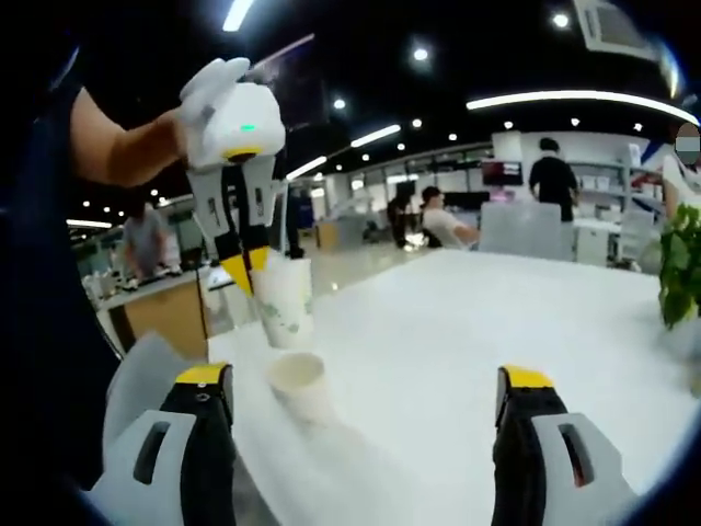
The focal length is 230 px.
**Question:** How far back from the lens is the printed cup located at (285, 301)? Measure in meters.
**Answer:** Approximately 0.204 m.

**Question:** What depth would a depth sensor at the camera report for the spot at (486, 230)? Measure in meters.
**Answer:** About 1.067 m from the camera.

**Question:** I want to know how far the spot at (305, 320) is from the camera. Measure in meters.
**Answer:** 0.220 m or so.

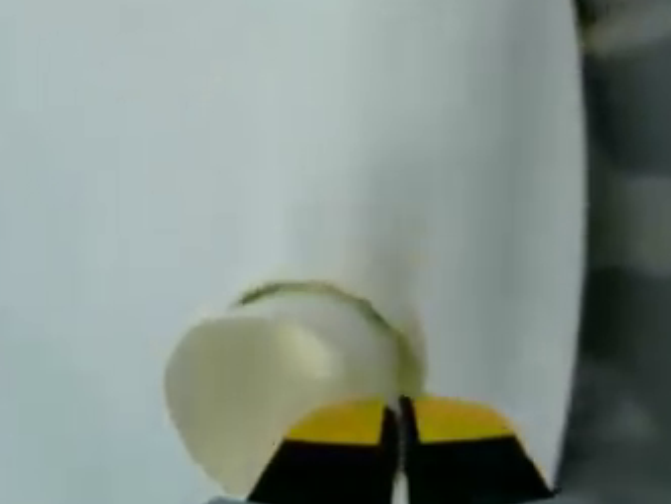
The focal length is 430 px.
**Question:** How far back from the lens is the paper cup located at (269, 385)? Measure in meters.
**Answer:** Approximately 0.104 m.

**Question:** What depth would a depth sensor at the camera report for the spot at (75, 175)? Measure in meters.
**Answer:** About 0.251 m from the camera.

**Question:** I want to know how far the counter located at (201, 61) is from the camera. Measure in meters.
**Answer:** 0.226 m or so.

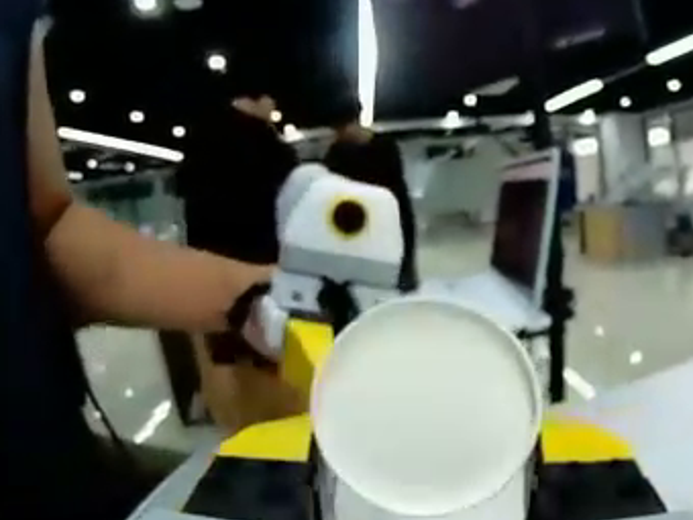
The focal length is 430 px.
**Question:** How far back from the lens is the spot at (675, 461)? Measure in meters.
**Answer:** Approximately 0.370 m.

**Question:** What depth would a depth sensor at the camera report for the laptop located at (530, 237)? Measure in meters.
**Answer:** About 0.601 m from the camera.

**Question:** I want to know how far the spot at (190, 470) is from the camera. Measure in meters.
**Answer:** 0.323 m or so.

